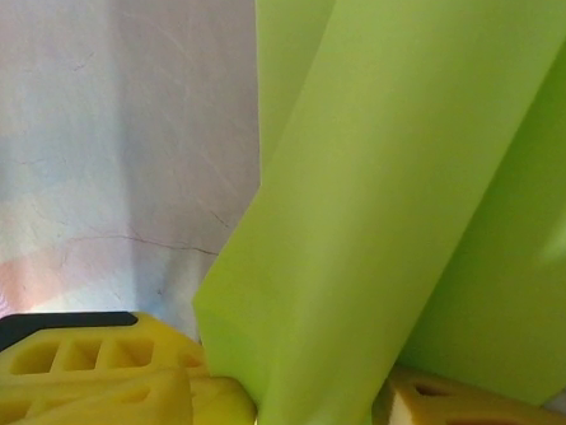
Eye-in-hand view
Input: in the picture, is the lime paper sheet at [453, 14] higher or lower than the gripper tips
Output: The lime paper sheet at [453, 14] is higher in the picture.
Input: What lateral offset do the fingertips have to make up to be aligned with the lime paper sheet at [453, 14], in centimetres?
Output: 2 centimetres to the right, approximately.
